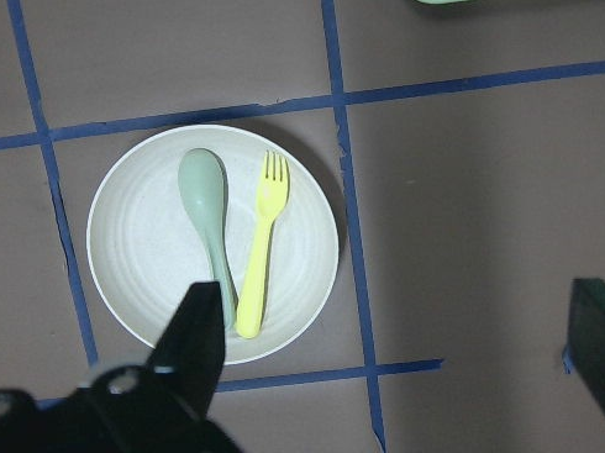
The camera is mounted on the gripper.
Distance from the claw tips to the plate at pixel (132, 254) is estimated at 37 centimeters.
